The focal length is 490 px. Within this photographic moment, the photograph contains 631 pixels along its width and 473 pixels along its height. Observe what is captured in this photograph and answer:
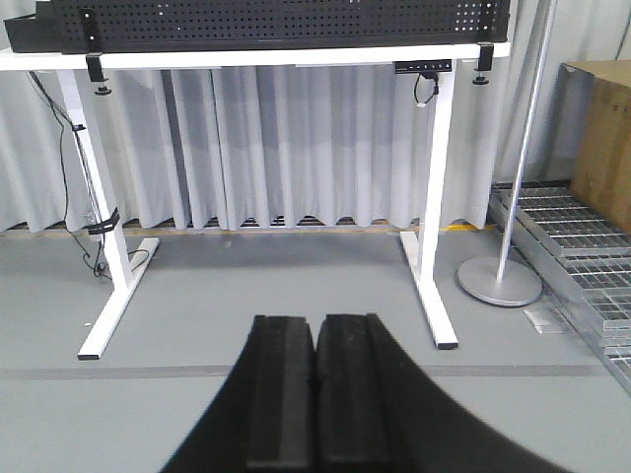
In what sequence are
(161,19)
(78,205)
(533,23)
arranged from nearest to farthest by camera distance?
1. (161,19)
2. (533,23)
3. (78,205)

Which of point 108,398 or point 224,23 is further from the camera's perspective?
point 108,398

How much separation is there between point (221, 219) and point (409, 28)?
120.2cm

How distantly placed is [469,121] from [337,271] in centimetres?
78.3

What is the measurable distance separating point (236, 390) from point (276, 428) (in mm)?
14

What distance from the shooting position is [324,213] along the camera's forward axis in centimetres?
206.2

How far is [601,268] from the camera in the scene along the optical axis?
1546mm

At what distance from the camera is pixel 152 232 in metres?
2.10

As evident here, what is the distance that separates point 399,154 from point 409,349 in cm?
81.0

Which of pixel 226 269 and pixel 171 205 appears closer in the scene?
pixel 226 269

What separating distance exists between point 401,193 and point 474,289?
516 mm

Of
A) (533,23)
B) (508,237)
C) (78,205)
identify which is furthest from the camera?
(78,205)

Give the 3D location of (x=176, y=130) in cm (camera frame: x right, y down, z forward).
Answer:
(-53.4, -35.3, 189.1)

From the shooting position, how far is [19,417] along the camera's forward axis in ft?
4.08

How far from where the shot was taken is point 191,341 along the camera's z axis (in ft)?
4.89

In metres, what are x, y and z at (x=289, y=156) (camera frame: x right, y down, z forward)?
(-0.103, -0.260, 1.928)

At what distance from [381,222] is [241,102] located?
2.528 feet

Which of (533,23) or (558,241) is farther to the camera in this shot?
(533,23)

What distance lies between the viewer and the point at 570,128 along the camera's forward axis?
82.17 inches

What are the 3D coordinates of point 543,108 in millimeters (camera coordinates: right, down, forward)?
(941, -468, 2034)

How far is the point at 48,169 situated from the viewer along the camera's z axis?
1.96m

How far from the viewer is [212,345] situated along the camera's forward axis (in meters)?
1.47

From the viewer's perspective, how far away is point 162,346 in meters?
1.48
